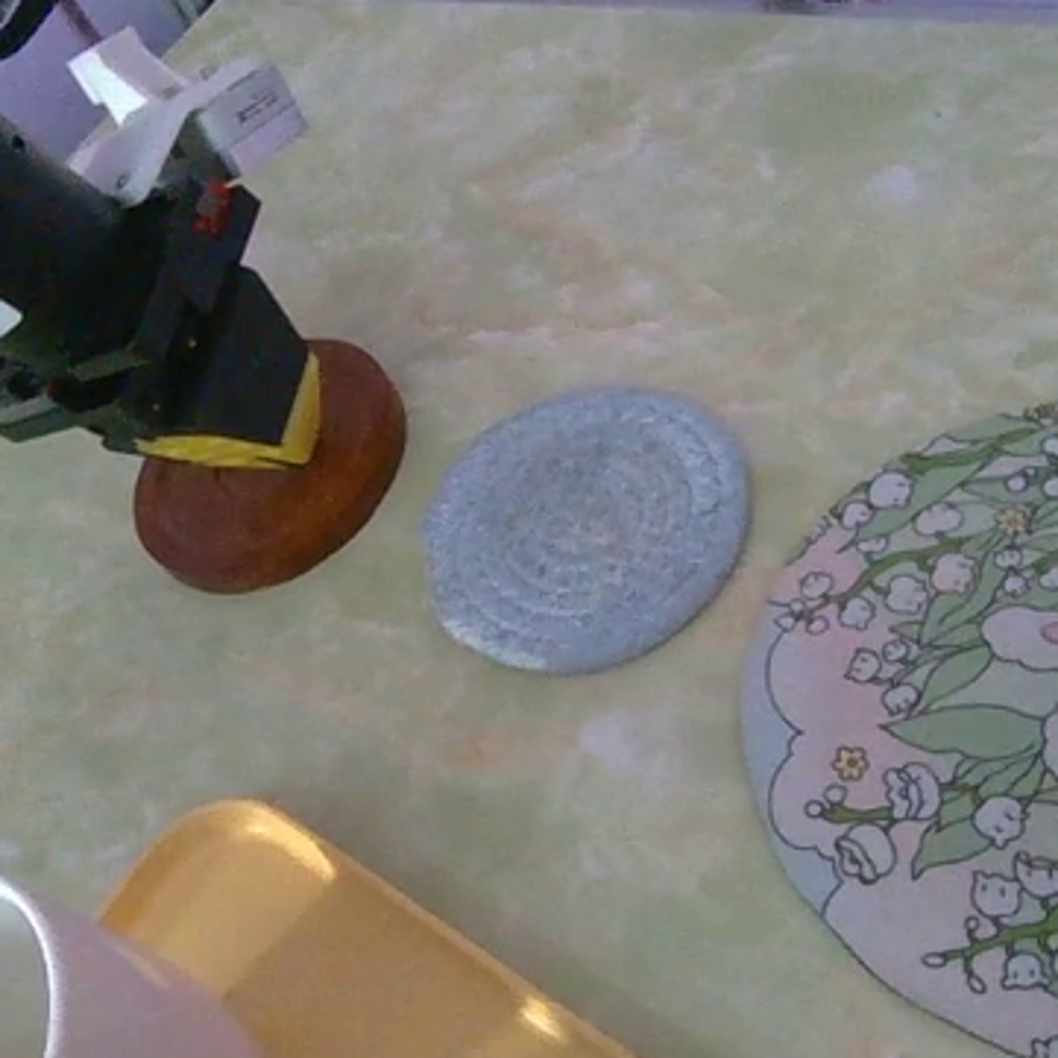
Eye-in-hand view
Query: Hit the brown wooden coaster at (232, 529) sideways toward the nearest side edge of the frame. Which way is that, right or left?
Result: left
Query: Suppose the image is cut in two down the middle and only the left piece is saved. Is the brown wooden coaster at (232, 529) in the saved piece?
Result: yes
